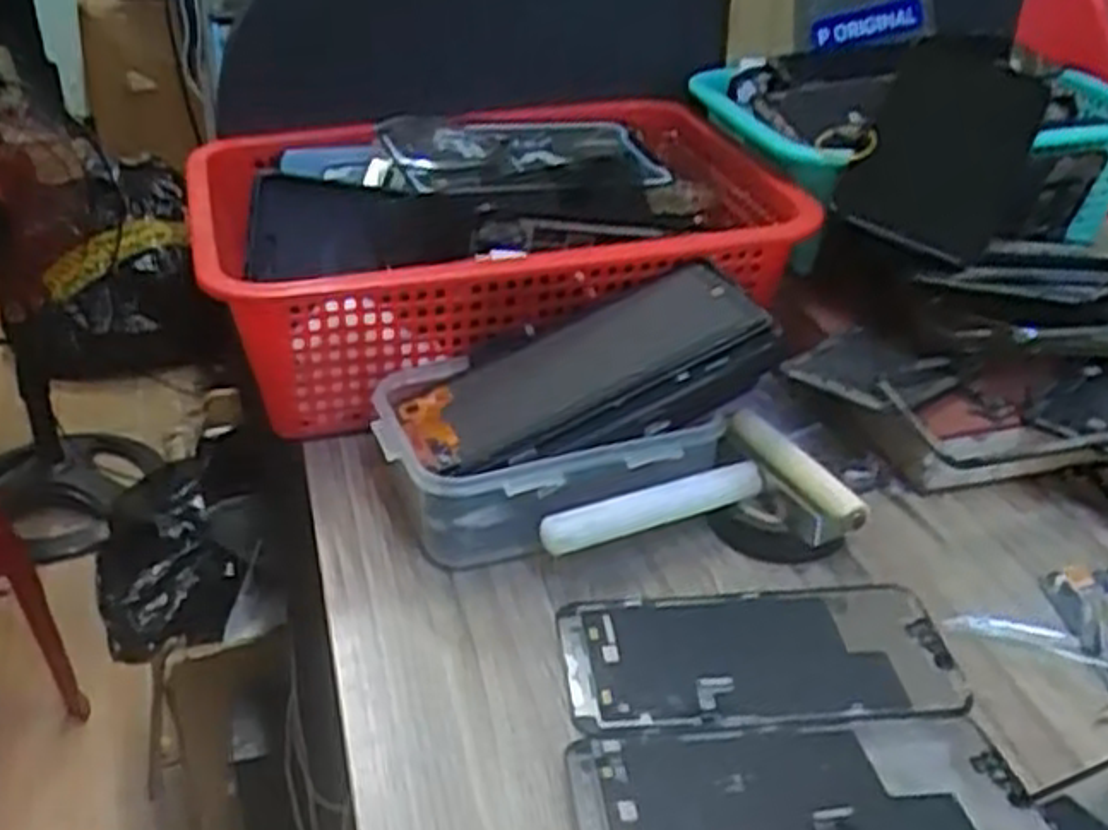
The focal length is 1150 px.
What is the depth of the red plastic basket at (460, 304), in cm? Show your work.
Opposite edges: (204, 292), (824, 216)
True size ≈ 33.3 cm
Apparent size = √((824 − 204)² + (292 − 216)²) = 625 px
Distance from the camera = focal length × true size ÷ apparent size = 1150 × 33.3 ÷ 625 = 61.3 cm
